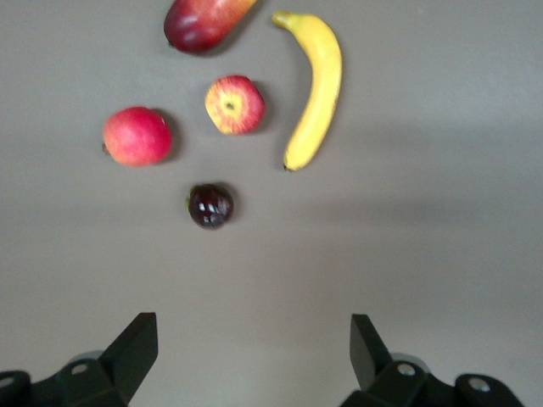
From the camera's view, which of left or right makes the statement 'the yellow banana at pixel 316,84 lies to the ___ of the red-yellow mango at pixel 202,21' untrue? Left
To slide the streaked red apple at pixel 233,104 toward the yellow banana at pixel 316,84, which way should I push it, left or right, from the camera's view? Right
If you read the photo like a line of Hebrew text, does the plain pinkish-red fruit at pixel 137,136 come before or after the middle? After
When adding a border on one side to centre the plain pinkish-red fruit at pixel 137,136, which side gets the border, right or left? Left
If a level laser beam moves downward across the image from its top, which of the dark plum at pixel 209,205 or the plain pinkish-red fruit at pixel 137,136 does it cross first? The plain pinkish-red fruit
